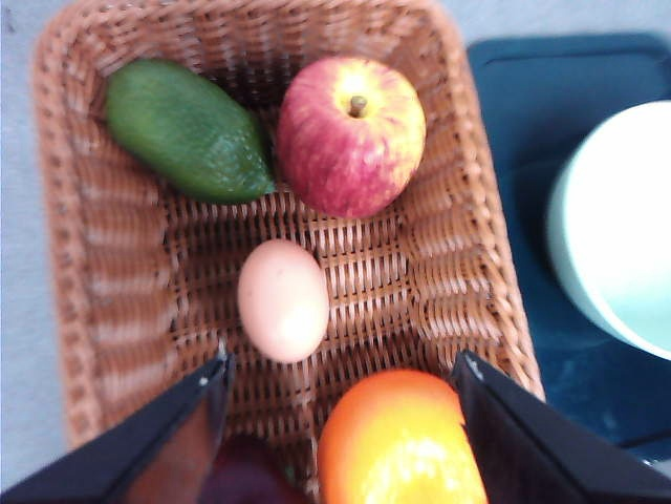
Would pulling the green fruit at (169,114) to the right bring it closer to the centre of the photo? yes
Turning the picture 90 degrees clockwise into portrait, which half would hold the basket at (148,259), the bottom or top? top
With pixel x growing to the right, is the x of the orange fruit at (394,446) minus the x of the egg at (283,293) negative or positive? positive
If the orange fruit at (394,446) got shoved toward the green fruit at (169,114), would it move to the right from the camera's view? no
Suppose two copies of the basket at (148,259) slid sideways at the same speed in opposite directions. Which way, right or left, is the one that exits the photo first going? left
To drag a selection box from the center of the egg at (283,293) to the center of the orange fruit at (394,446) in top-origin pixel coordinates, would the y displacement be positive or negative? positive
